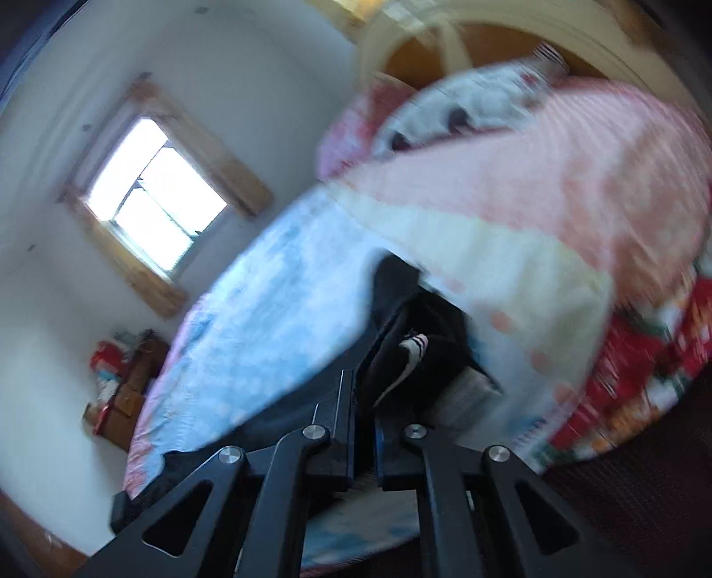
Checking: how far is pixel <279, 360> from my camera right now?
Approx. 0.39 m.

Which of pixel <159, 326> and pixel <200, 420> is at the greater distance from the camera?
Pixel <159, 326>.

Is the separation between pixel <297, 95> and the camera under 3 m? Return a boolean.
True

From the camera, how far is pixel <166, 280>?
Approx. 2.16 m.

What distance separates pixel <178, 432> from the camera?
Approx. 0.51 m.

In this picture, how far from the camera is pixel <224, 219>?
Approx. 2.15 m.

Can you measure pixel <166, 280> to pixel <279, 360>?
Approx. 2.50 m.

